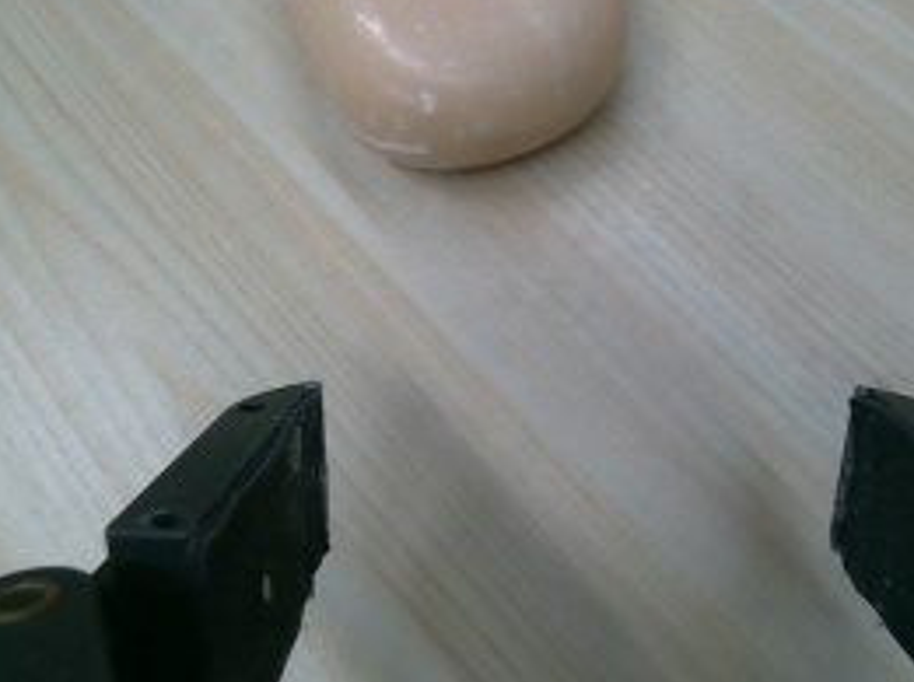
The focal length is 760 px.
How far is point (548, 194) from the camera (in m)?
0.135
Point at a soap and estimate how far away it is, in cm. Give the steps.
Position in the image: (457, 43)
Edges: (306, 62), (621, 62)
Size in pixels = 621 - 306 = 315 px
True size ~ 5.1 cm
Distance from the camera = focal length * true size / size in pixels = 760 * 5.1 / 315 = 12.3 cm
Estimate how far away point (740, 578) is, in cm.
11.8
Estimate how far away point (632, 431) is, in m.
0.124
